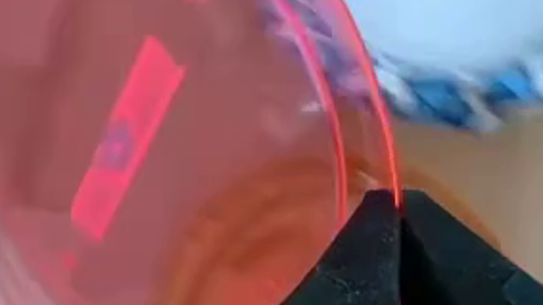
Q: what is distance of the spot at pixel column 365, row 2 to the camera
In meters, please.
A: 0.275
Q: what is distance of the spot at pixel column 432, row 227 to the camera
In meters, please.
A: 0.088
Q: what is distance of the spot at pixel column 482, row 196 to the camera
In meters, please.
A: 0.315
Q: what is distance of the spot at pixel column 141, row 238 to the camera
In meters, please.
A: 0.108
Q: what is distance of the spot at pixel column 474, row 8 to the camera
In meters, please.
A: 0.271
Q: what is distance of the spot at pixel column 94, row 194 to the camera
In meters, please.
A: 0.112
